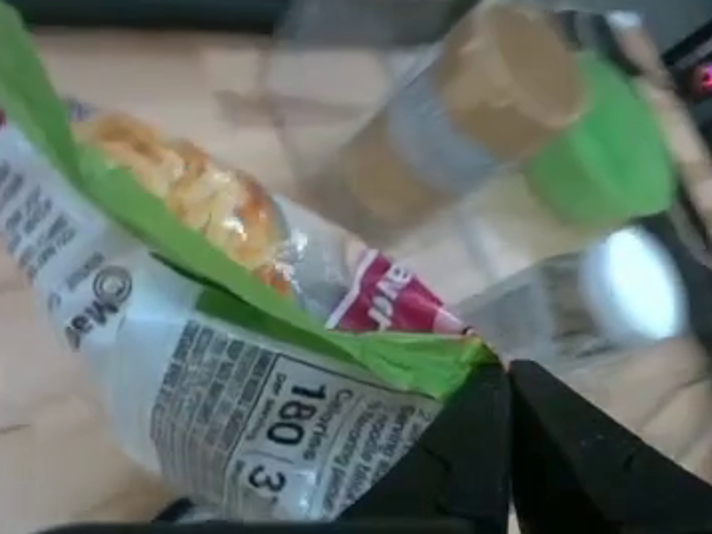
| point (x=192, y=361) depth estimate (cm) | 11.6 |
| 3D distance between point (x=178, y=68) and point (x=621, y=281) (cm) | 20.6 |
| point (x=561, y=327) depth from viewpoint (cm) | 24.1 |
| point (x=108, y=24) depth estimate (cm) | 28.1 |
| straight-line distance point (x=108, y=24) to point (x=192, y=361) (cm) | 21.3 |
